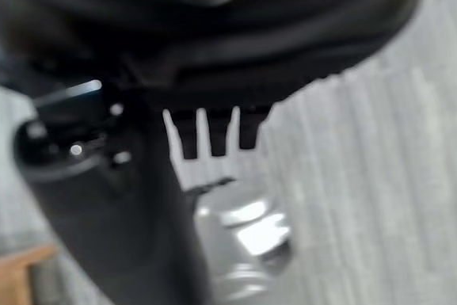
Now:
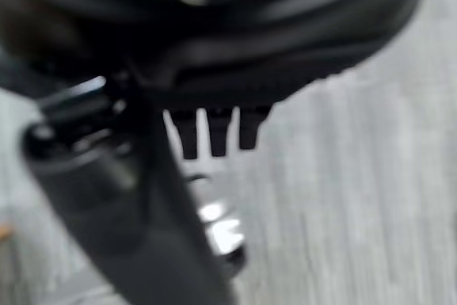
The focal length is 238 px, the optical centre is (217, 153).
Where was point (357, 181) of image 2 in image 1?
[386, 172]
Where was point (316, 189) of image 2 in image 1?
[344, 184]
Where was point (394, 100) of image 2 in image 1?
[417, 86]
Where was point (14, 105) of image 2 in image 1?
hidden
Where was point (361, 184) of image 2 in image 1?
[390, 176]
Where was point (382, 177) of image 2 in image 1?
[411, 166]
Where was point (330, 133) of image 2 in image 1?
[353, 126]
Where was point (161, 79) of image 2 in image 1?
on the gripper
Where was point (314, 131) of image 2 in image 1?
[337, 126]
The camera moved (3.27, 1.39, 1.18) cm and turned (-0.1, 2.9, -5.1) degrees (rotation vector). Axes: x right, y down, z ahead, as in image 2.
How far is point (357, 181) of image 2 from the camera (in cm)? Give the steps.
Same point in image 1: (386, 172)
Lens distortion: small
With the camera's turn undone = (386, 172) rotated by (0.1, -2.9, 5.1) degrees = (366, 185)
Parallax in x = 366 − 357 = 9 px, too small to triangulate
Depth ≈ 68.9 cm
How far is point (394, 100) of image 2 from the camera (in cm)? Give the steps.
Same point in image 1: (417, 86)
Lens distortion: small
With the camera's turn undone = (417, 86) rotated by (0.1, -2.9, 5.1) degrees = (402, 105)
Parallax in x = 402 − 394 = 8 px, too small to triangulate
Depth ≈ 69.9 cm
